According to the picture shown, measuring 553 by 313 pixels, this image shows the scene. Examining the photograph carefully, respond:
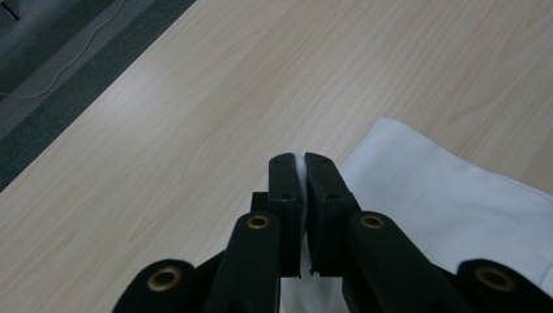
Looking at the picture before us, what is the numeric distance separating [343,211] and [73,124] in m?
0.37

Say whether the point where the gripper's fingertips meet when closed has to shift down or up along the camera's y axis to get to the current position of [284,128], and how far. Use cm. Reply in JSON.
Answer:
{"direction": "up", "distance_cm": 3.5}

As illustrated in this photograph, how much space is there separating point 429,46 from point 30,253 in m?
0.47

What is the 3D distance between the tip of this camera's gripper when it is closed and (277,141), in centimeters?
17.3

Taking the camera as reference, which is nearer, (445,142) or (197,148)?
(445,142)

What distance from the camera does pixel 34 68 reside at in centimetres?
137.2

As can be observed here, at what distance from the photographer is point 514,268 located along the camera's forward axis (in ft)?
0.70

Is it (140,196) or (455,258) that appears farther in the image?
(140,196)

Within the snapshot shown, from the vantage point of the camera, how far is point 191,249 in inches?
10.27

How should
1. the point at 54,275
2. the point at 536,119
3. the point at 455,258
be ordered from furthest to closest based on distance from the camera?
the point at 54,275
the point at 536,119
the point at 455,258

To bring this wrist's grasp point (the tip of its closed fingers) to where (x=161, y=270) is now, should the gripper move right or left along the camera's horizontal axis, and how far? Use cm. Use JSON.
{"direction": "left", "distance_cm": 3.4}

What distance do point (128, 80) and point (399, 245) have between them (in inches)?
14.61

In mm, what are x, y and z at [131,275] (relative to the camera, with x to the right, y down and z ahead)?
(-134, 112, 262)

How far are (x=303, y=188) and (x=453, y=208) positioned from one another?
0.20 m

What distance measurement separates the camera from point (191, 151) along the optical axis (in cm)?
29.7

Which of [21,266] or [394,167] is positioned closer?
[394,167]

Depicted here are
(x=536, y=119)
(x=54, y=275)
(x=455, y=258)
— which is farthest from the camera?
(x=54, y=275)

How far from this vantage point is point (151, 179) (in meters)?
0.29

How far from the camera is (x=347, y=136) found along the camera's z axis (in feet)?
0.90

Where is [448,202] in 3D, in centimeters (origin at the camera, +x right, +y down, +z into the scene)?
(14.5, 3.9, 23.6)

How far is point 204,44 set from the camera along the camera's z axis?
346 mm

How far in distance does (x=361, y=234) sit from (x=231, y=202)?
214mm

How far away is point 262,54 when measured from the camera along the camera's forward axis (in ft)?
1.07

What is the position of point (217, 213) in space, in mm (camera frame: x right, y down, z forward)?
(-55, 54, 269)

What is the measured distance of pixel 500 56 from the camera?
0.28m

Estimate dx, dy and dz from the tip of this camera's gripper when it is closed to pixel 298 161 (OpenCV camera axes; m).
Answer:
(-0.001, -0.005, 0.003)

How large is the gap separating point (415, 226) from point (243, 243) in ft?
0.70
